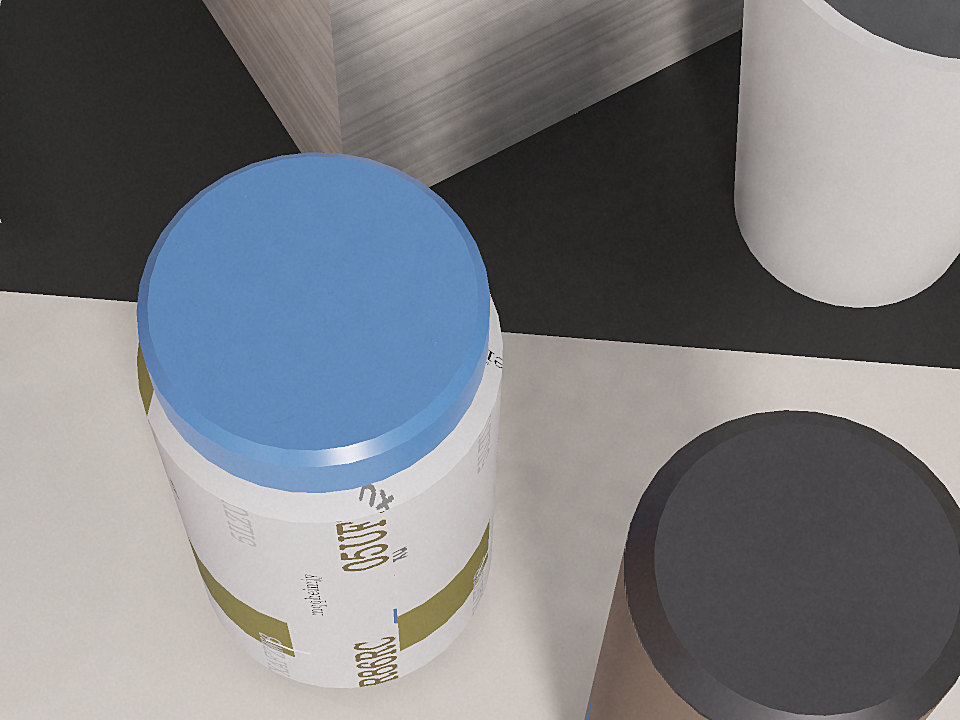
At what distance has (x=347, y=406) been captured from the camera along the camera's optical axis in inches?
12.24

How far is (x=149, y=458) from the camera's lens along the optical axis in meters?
0.44

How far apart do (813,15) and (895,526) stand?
0.11 meters

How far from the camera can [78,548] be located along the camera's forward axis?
43.0cm

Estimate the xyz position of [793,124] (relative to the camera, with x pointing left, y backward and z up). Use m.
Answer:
(-0.063, -0.395, 0.047)

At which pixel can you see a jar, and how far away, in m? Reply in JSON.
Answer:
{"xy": [327, 411], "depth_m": 0.310}

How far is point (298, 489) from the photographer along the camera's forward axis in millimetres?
317

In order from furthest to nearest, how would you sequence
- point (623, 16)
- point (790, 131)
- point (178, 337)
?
1. point (623, 16)
2. point (790, 131)
3. point (178, 337)

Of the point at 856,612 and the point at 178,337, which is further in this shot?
the point at 178,337

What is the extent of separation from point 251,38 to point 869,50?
166 mm

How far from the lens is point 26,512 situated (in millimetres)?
433

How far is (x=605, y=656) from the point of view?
12.83 inches

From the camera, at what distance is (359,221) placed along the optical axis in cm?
32.5

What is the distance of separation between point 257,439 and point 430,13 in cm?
13.2

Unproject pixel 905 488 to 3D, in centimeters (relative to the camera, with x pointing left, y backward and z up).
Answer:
(-6.3, -29.4, -1.9)

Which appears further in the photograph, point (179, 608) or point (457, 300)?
point (179, 608)

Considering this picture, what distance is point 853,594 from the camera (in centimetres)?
28.7

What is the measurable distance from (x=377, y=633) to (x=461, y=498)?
48 millimetres
